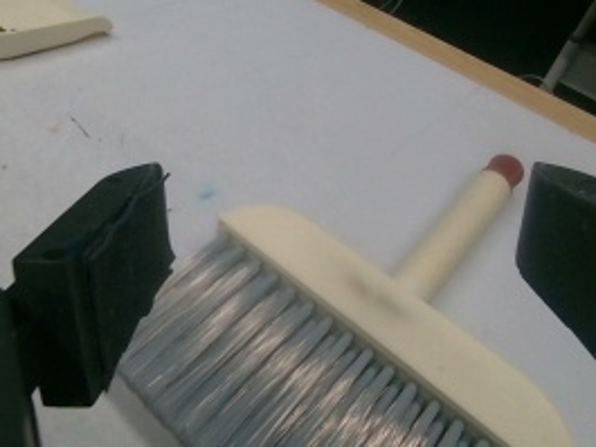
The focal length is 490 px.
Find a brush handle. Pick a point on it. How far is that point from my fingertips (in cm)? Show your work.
Where the fingertips would meet: at (343, 205), depth ≈ 11.2 cm
Brush handle: at (437, 257), depth ≈ 23.3 cm
Forward = object depth - fingertip depth = 23.3 - 11.2 = 12.1 cm
Right of the fingertips ≈ 5.4 cm
Down from the fingertips ≈ 3.2 cm
Total distance = √(forward² + right² + down²) = √(12.1² + 5.4² + 3.2²) = 13.6 cm
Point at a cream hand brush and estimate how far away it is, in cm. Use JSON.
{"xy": [293, 351], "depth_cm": 18.1}
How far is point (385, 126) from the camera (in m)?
0.338
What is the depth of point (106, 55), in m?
0.335
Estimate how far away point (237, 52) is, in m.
0.374
